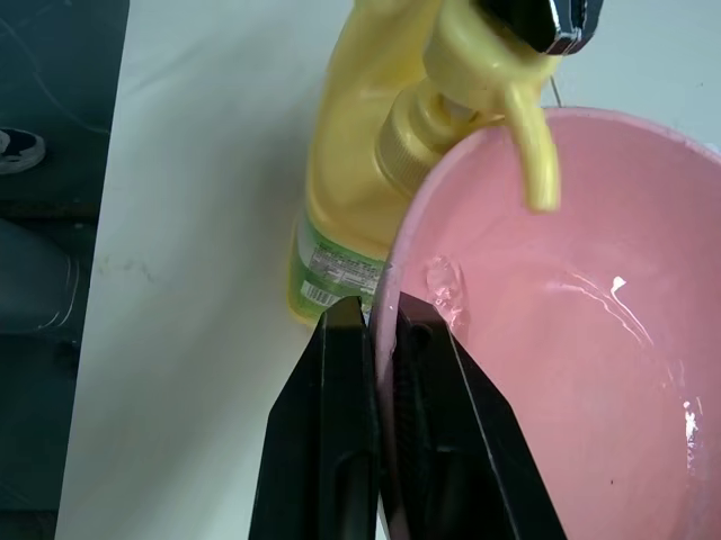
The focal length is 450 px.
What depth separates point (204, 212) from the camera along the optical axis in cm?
26.7

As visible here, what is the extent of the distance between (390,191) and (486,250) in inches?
1.39

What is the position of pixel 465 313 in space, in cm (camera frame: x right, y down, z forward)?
(3.3, 1.3, 13.3)

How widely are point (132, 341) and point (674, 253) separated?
0.239 m

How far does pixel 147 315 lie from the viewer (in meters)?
0.236

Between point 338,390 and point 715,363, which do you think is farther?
point 715,363

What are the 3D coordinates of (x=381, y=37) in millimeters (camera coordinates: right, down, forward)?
(8, -65, 123)

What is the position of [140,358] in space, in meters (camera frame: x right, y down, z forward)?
(-0.111, 0.046, 0.229)

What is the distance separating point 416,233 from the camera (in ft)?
0.272

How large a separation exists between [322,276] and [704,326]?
13.4 centimetres

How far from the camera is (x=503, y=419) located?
0.064 meters

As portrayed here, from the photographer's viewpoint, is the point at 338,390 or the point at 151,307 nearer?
the point at 338,390

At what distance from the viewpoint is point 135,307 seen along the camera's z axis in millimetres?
236

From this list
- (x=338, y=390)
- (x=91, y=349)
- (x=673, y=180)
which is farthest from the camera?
(x=91, y=349)

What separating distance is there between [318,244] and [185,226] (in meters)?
0.131

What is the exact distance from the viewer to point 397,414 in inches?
2.78

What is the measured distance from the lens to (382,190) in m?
0.128

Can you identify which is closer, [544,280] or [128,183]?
[544,280]

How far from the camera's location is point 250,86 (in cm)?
31.2

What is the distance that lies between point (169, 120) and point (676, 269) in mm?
278

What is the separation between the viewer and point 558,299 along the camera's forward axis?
143 mm

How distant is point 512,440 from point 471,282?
0.254 feet

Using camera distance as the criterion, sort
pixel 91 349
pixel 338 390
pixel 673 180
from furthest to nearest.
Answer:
pixel 91 349 > pixel 673 180 > pixel 338 390
